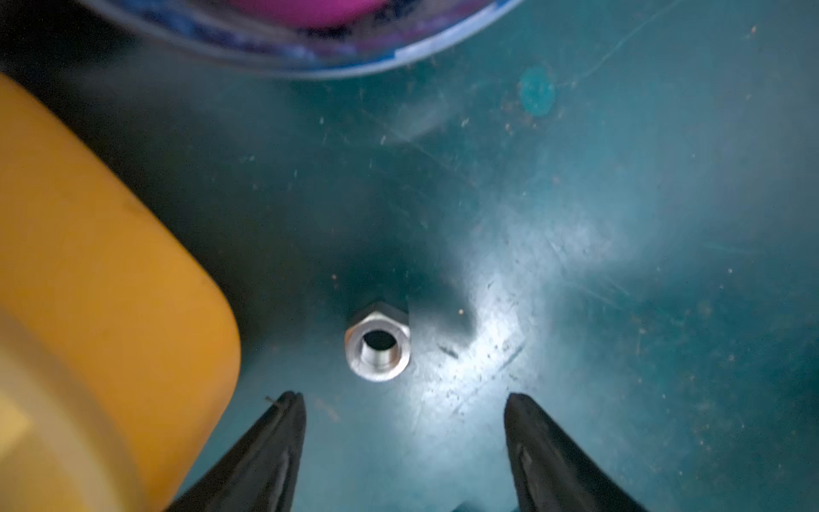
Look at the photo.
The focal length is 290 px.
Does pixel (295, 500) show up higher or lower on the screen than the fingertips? lower
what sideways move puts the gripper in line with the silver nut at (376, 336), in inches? left by 0.4 in
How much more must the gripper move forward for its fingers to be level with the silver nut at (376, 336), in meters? 0.022 m
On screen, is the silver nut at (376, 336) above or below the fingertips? above
